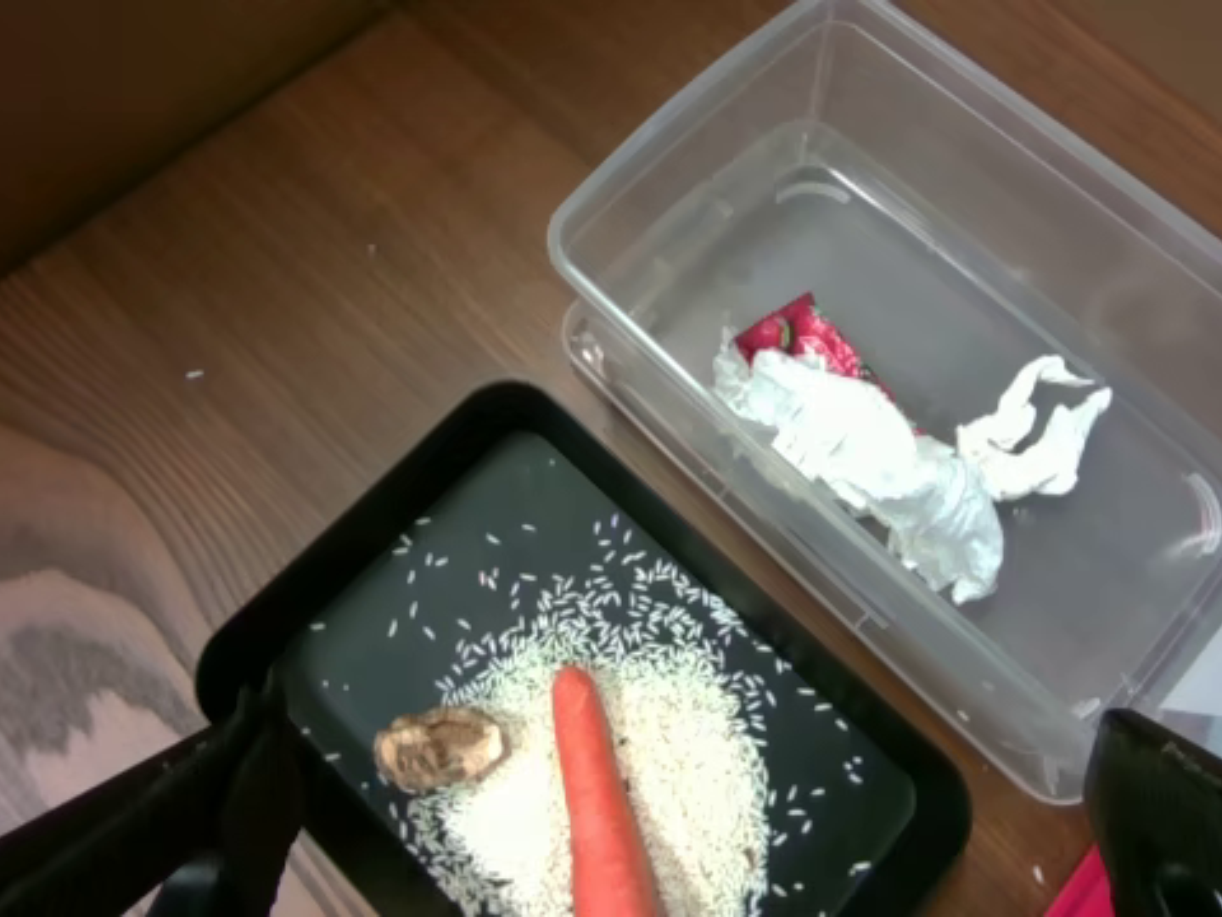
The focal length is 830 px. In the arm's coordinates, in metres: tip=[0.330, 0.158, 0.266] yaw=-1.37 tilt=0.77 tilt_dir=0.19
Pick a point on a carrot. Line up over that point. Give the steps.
Carrot: at (599, 849)
Where the gripper would land: (677, 738)
Gap right in the image ≈ -0.030 m
Gap up in the image ≈ -0.041 m
Image right, in the arm's axes = (cos(yaw), sin(yaw)) = (cos(-1.37), sin(-1.37)) = (0.199, -0.980)
Image up, in the arm's axes = (-sin(yaw), cos(yaw)) = (0.980, 0.199)
Move = gap right * image right + gap up * image up = -0.030 * (0.199, -0.980) + (-0.041) * (0.980, 0.199) = (-0.046, 0.021) m
Goal = tip + move = (0.330, 0.158) + (-0.046, 0.021) = (0.284, 0.179) m
Length of the move = sqrt((-0.046)^2 + 0.021^2) = 0.051 m
Already lined up (within 0.02 m)? 0.051 >= 0.02, so no
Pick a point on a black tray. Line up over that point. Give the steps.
Black tray: at (507, 469)
Where the gripper would land: (677, 738)
Gap right in the image ≈ -0.083 m
Gap up in the image ≈ 0.119 m
Image right, in the arm's axes = (cos(yaw), sin(yaw)) = (cos(-1.37), sin(-1.37)) = (0.199, -0.980)
Image up, in the arm's axes = (-sin(yaw), cos(yaw)) = (0.980, 0.199)
Move = gap right * image right + gap up * image up = -0.083 * (0.199, -0.980) + 0.119 * (0.980, 0.199) = (0.100, 0.105) m
Goal = tip + move = (0.330, 0.158) + (0.100, 0.105) = (0.430, 0.263) m
Length of the move = sqrt(0.100^2 + 0.105^2) = 0.145 m
Already lined up (within 0.02 m)? 0.145 >= 0.02, so no
